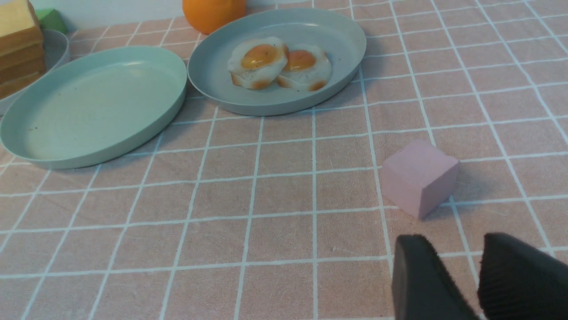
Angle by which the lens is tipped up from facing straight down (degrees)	46°
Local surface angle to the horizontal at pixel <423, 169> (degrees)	1°
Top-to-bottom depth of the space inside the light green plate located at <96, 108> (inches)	0.7 inches
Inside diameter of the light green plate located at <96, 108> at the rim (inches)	7.1 inches
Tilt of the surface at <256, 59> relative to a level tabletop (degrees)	18°
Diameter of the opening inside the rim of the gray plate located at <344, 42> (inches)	7.0 inches
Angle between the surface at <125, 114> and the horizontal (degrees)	1°
